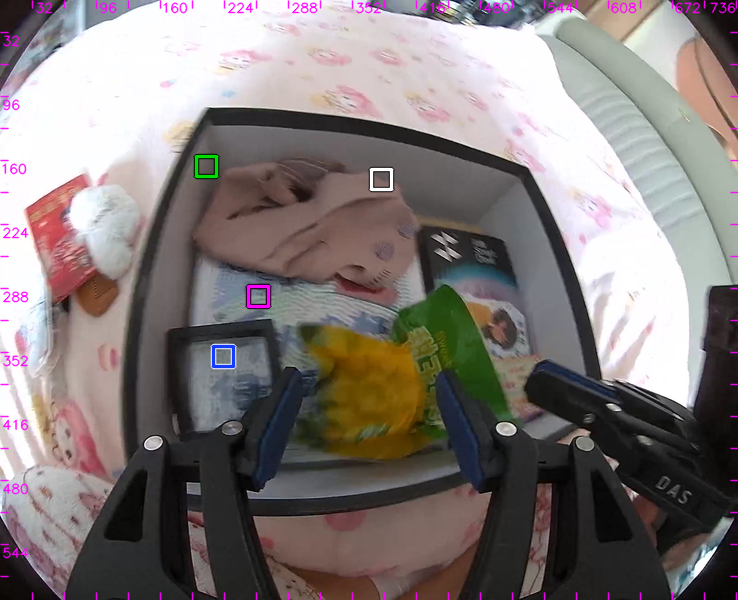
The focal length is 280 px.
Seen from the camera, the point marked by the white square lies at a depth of 240 millimetres.
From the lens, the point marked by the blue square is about 155 millimetres away.
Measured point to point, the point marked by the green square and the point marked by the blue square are 152 millimetres apart.
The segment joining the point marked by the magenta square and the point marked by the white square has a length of 149 millimetres.
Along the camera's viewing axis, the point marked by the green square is 185 millimetres out.
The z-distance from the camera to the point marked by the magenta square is 181 millimetres.
